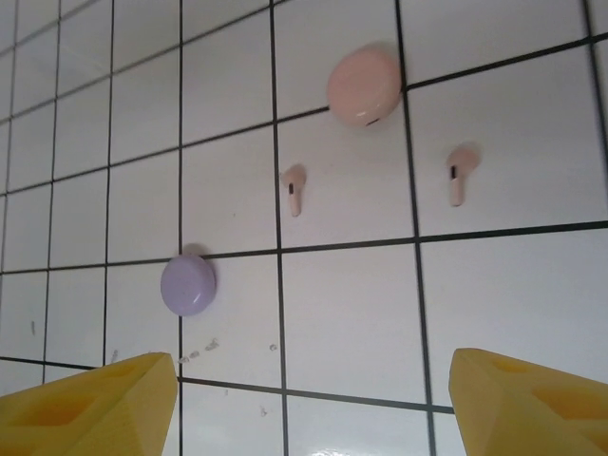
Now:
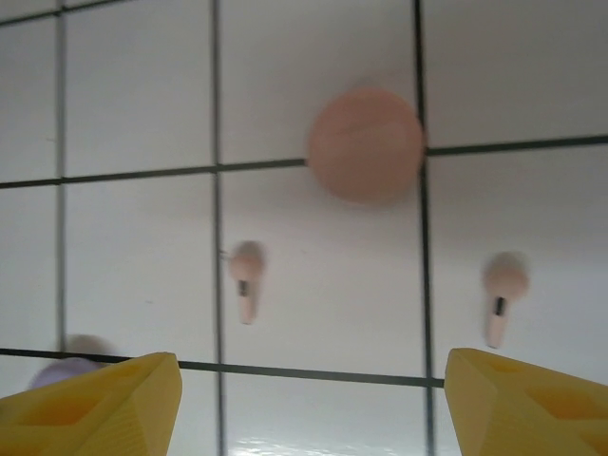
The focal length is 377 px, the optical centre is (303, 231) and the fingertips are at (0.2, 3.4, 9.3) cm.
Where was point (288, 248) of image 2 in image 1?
[321, 164]
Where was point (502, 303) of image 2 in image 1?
[455, 169]
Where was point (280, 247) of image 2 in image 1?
[316, 164]
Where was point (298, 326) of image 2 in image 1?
[329, 213]
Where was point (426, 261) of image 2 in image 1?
[410, 158]
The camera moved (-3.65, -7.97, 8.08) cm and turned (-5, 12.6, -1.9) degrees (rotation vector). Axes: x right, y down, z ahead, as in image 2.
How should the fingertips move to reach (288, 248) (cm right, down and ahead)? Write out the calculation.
In image 1: (321, 164)
Lens distortion: small
Corrected for the turn = (321, 164) rotated by (5, -12.6, 1.9) degrees = (240, 127)
Disparity in y = 127 - 248 = -121 px
Pixels from centre = 127 - 231 = -104 px
Depth = (focal length · move down - pixels from centre · move ahead) / disparity = (377 · (-7.97) - (-104) · 8.08) / (-121) = (-3004.69 - (-840.32)) / (-121) = -2164.37 / (-121) = 17.9 cm
Right of the camera = (x - centre x) · depth / focal length = (288 - 303) · 17.9 / 377 = -0.7 cm
Down from the camera = (y - centre y) · depth / focal length = (248 - 231) · 17.9 / 377 = 0.8 cm
Offset = (right, down, depth) - fingertips = (-0.7, 0.8, 17.9) - (0.2, 3.4, 9.3) = (-0.9, -2.6, 8.6) cm
Would closing now pinch that exact spot? no
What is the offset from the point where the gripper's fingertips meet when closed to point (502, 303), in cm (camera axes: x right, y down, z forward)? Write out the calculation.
In image 1: (455, 169)
Lens distortion: small
Corrected for the turn = (455, 169) rotated by (5, -12.6, 1.9) degrees = (369, 143)
Disparity in y = 143 - 303 = -160 px
Pixels from centre = 143 - 231 = -88 px
Depth = (focal length · move down - pixels from centre · move ahead) / disparity = (377 · (-7.97) - (-88) · 8.08) / (-160) = (-3004.69 - (-711.04)) / (-160) = -2293.65 / (-160) = 14.3 cm
Right of the camera = (x - centre x) · depth / focal length = (502 - 303) · 14.3 / 377 = 7.5 cm
Down from the camera = (y - centre y) · depth / focal length = (303 - 231) · 14.3 / 377 = 2.7 cm
Offset = (right, down, depth) - fingertips = (7.5, 2.7, 14.3) - (0.2, 3.4, 9.3) = (7.3, -0.7, 5.0) cm
Would closing now pinch that exact spot? no
